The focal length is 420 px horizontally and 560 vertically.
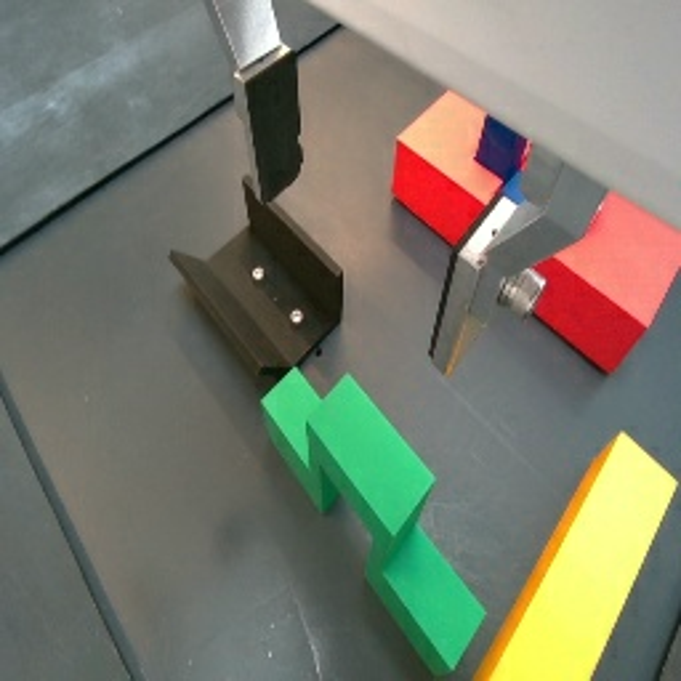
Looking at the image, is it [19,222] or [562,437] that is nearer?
[562,437]

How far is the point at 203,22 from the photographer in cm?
47.5

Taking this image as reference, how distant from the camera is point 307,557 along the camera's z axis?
27.8 centimetres

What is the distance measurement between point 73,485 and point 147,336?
10.3cm

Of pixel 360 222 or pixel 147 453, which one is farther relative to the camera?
pixel 360 222

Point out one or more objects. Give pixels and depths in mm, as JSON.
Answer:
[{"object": "dark fixture", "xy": [262, 288], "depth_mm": 368}]

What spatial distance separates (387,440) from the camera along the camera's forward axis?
8.12 inches

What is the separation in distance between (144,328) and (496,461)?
0.976 ft

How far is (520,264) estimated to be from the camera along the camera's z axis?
102mm

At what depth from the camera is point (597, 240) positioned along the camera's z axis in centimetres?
32.5

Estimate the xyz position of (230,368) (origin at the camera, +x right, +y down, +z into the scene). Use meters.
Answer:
(-0.084, 0.017, 0.341)

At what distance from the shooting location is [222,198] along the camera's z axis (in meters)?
0.427

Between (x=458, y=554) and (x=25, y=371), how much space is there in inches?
14.04

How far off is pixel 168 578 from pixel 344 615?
117mm

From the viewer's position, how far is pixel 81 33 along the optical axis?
1.368 feet

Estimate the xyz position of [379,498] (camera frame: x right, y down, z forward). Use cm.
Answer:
(2.2, 5.6, 19.4)

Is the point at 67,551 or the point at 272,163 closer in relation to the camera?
the point at 272,163

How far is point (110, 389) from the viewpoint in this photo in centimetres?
33.3
